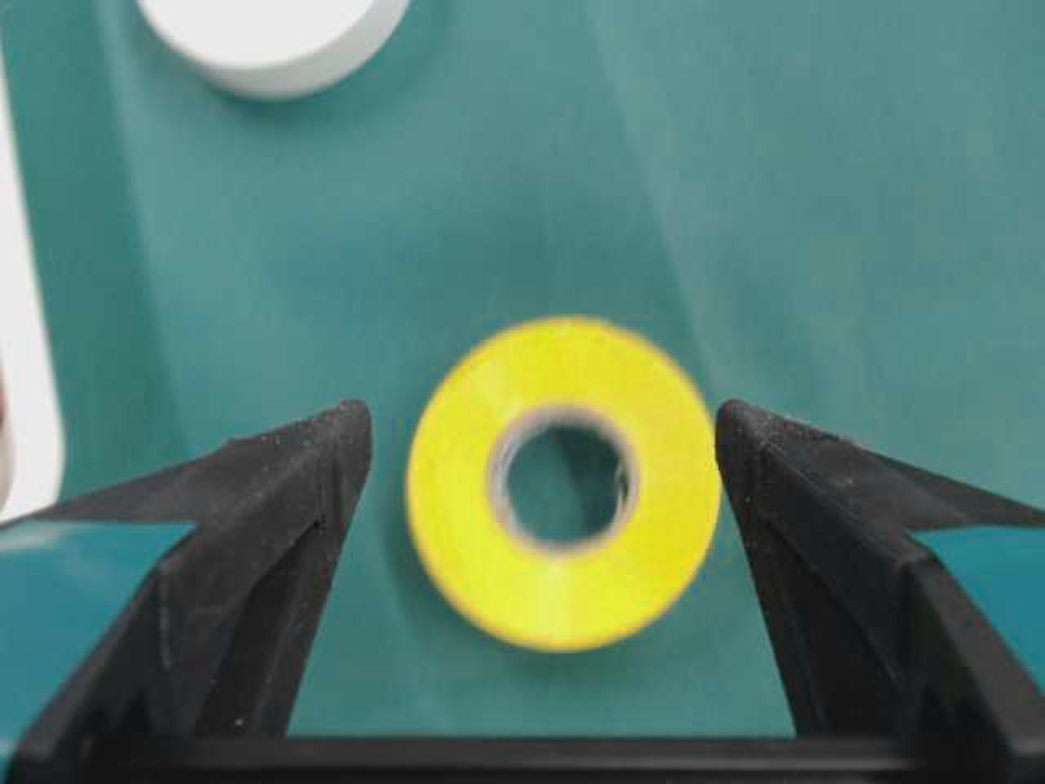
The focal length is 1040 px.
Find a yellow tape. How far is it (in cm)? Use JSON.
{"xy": [546, 596], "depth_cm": 24.1}
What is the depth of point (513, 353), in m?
0.253
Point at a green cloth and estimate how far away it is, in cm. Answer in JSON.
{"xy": [792, 191], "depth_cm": 26.9}
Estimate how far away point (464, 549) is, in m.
0.245
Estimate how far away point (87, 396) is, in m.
0.282
